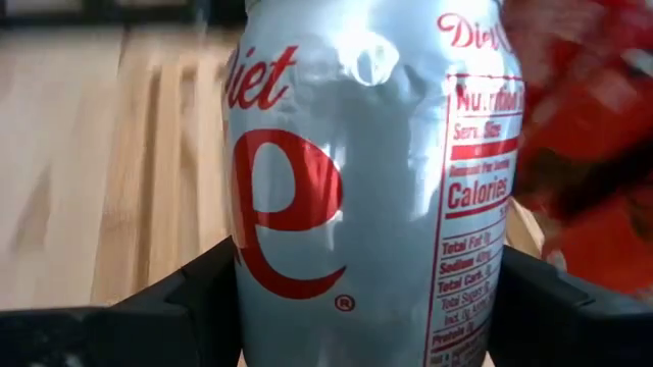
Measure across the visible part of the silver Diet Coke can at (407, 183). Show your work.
Actual size ≈ 6.1 cm
Edge pixels: (230, 183), (511, 183)
Apparent size = 511 - 230 = 281 px
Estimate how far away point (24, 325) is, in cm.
3.4
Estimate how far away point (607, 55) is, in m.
0.147
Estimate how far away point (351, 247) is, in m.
0.064
